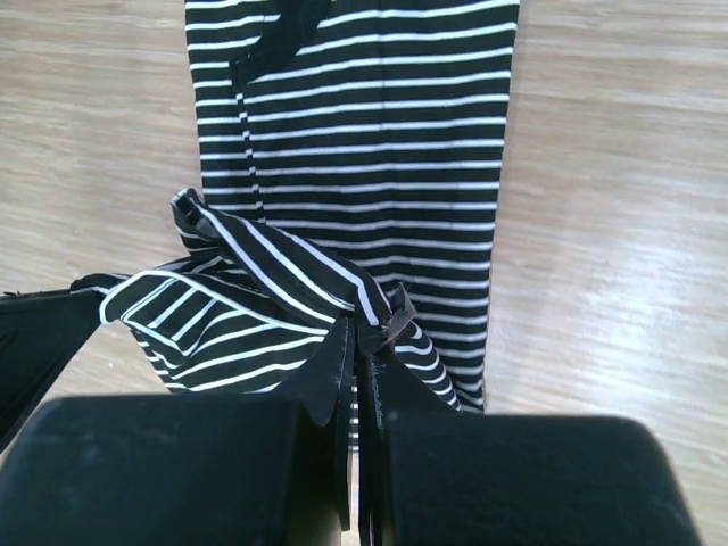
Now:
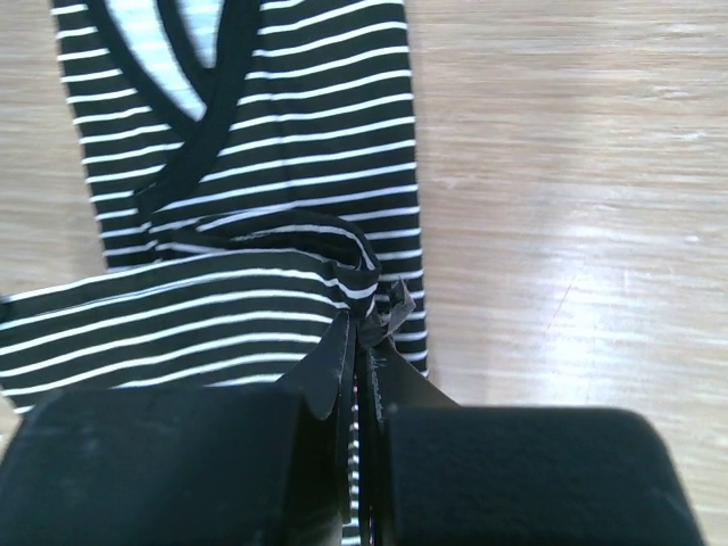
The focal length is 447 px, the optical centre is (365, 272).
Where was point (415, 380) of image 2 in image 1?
on the gripper
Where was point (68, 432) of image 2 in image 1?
on the gripper
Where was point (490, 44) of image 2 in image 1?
[659, 182]
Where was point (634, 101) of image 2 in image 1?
out of view
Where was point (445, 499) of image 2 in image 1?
on the gripper
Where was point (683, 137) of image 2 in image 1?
out of view
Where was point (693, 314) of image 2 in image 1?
out of view
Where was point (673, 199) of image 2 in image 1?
out of view
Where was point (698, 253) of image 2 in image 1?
out of view
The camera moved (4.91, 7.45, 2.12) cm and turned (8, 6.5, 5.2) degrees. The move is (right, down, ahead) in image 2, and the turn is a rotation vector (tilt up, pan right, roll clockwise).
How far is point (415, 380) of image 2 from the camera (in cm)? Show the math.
In image 1: it moves with the camera, so can't triangulate
Depth by eye ≈ 9.0 cm
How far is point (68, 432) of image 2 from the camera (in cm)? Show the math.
In image 1: it moves with the camera, so can't triangulate
Depth by eye ≈ 3.2 cm
